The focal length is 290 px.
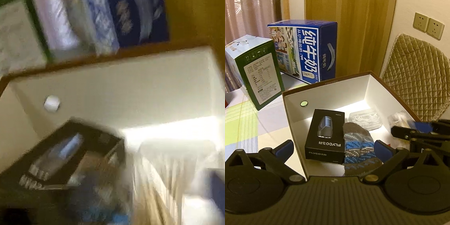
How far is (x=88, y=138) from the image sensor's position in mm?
321

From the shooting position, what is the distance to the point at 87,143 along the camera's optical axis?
31.5 cm

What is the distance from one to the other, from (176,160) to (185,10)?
14.23 inches

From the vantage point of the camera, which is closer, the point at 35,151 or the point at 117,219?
the point at 117,219

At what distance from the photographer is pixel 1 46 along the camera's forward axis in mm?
451

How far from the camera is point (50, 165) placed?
290 mm

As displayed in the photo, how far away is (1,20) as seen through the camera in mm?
426

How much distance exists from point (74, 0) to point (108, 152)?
1.092 ft

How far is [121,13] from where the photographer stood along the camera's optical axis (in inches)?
15.53

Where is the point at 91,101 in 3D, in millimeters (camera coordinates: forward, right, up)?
(359, -25, 13)

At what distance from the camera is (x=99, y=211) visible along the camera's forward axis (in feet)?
0.80

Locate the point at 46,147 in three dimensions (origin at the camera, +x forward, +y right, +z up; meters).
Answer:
(0.314, -0.071, -0.037)

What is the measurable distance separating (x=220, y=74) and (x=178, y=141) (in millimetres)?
109

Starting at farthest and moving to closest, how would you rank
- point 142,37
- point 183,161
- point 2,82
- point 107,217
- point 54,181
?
point 142,37
point 2,82
point 183,161
point 54,181
point 107,217

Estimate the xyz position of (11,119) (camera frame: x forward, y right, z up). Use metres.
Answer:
(0.345, -0.123, -0.009)

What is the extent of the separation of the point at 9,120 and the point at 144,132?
17.0 centimetres

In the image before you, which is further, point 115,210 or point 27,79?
point 27,79

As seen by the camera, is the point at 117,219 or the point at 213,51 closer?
the point at 117,219

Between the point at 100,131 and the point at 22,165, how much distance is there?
94mm

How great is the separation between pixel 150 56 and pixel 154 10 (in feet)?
0.43

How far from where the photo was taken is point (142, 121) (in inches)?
14.73

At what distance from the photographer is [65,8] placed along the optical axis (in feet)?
1.96

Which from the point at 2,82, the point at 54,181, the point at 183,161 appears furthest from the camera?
the point at 2,82
